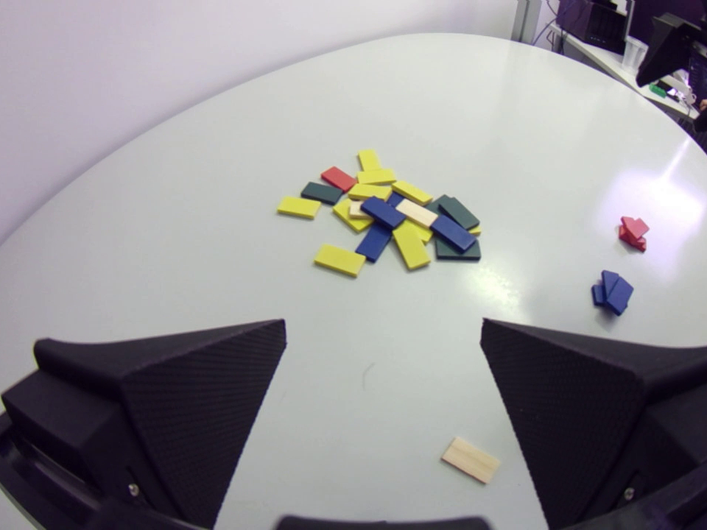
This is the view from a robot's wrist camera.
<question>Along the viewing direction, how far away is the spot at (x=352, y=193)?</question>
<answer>roughly 0.34 m</answer>
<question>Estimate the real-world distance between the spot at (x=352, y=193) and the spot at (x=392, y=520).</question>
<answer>roughly 0.30 m</answer>
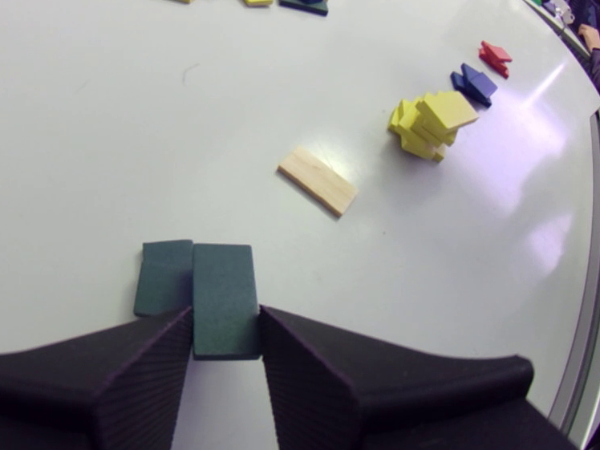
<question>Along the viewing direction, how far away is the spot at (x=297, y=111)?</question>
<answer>roughly 0.21 m</answer>
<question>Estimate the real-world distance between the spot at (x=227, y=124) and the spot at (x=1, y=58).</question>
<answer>roughly 0.17 m</answer>
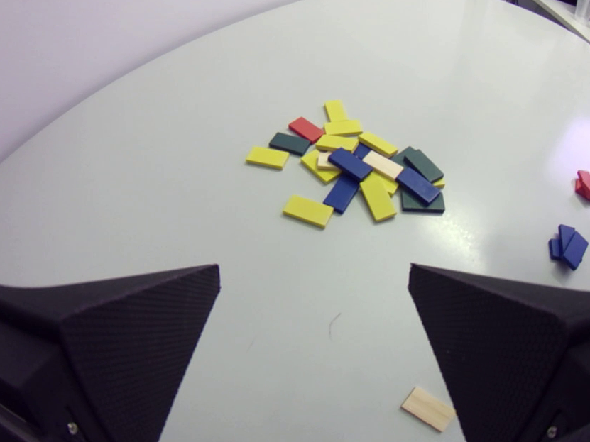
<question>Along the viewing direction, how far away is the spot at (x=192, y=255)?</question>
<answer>roughly 0.28 m</answer>
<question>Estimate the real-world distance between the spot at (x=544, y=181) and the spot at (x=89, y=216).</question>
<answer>roughly 0.53 m</answer>
